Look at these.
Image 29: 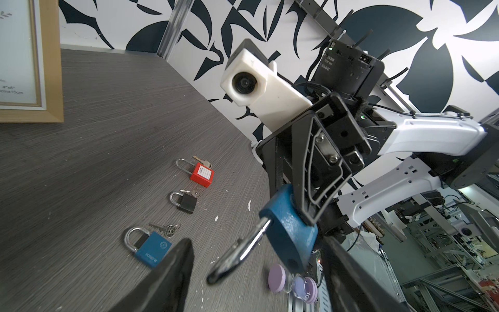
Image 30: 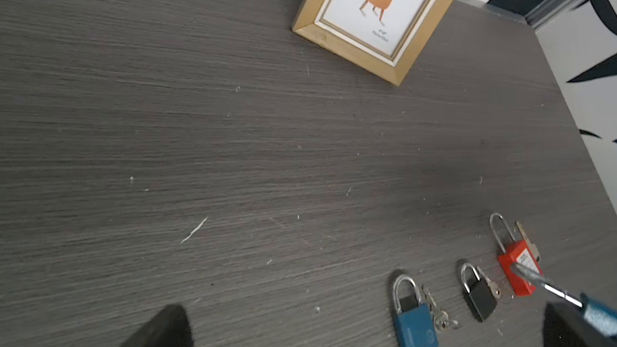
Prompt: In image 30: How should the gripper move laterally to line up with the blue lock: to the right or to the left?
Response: Right.

